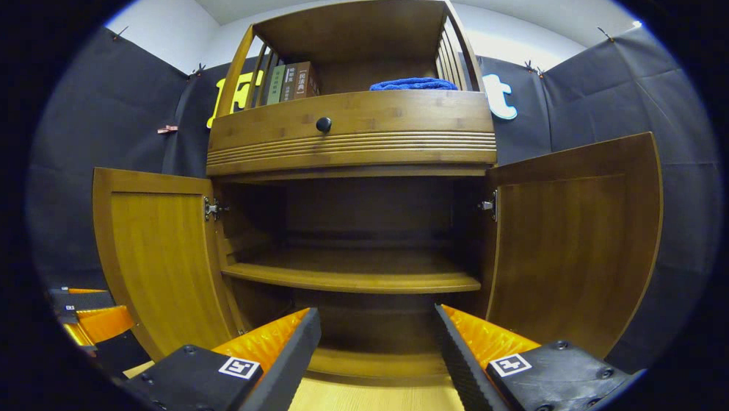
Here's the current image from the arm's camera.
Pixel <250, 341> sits 9.1 centimetres from the camera.
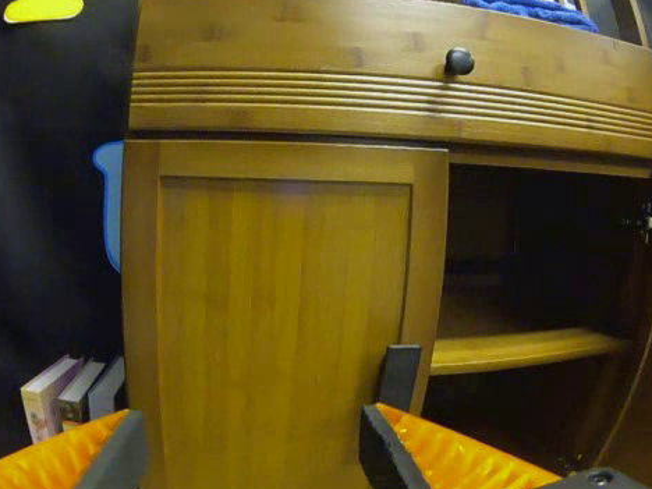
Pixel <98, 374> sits 56.4 centimetres from the camera.
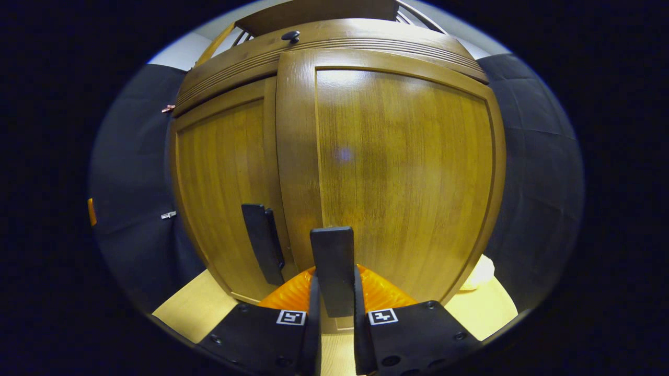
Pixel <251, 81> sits 15.4 centimetres from the camera.
